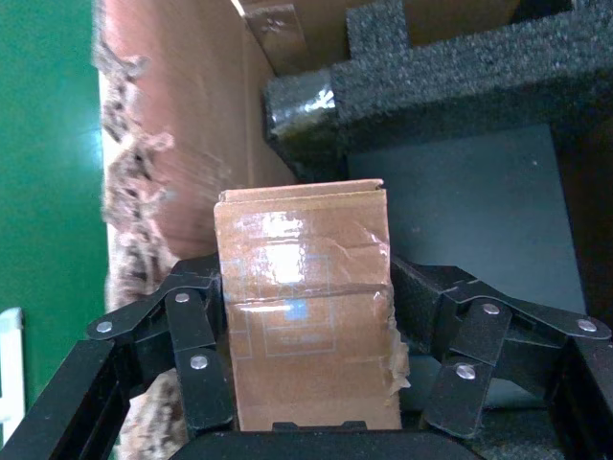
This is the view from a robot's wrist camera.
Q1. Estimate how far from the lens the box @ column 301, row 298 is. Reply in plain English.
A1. Maybe 0.142m.

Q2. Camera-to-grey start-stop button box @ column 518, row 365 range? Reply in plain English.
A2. This photo doesn't show any grey start-stop button box.

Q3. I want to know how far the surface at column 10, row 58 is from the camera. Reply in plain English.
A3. It's about 0.389m away.

